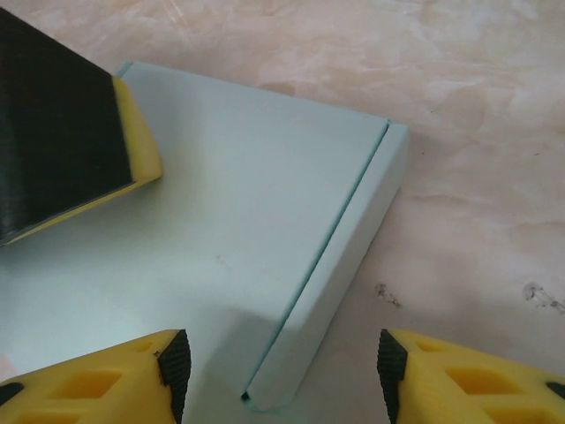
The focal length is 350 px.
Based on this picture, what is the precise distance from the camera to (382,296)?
13.7cm

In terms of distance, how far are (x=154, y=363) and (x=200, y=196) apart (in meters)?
0.06

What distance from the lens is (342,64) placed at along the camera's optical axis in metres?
0.20

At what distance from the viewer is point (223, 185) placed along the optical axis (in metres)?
0.12

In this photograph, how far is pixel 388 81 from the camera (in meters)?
0.18

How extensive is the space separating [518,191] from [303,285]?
102 millimetres

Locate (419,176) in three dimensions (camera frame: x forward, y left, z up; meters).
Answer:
(0.154, -0.061, 0.018)

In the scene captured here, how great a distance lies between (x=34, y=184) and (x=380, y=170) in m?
0.10

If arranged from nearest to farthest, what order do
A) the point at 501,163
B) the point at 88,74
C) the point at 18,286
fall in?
1. the point at 88,74
2. the point at 18,286
3. the point at 501,163

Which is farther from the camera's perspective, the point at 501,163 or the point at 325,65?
the point at 325,65

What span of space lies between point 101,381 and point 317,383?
8.3 cm

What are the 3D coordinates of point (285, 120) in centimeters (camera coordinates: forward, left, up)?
(13.3, -0.1, 3.6)

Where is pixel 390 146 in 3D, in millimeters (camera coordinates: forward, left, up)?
(119, -37, 24)

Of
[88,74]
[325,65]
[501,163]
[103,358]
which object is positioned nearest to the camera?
[103,358]

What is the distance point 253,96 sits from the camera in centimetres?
14.3

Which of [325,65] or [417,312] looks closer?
[417,312]

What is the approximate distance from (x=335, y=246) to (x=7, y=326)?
0.381ft

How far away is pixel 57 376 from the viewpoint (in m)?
0.07

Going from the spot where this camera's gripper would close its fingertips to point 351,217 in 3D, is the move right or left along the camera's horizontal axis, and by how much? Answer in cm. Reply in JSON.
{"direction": "right", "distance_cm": 2.1}

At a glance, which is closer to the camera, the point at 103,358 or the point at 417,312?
the point at 103,358

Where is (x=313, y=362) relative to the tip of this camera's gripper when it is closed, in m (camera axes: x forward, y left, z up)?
(0.040, -0.011, -0.021)

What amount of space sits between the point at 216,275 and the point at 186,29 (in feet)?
0.72

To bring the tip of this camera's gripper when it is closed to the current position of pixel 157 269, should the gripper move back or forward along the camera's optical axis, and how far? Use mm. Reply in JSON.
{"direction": "forward", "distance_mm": 21}

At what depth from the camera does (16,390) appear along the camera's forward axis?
62 mm

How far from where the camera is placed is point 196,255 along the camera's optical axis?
114 mm

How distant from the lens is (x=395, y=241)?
0.476 feet

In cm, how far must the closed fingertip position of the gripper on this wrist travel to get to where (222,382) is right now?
2.1
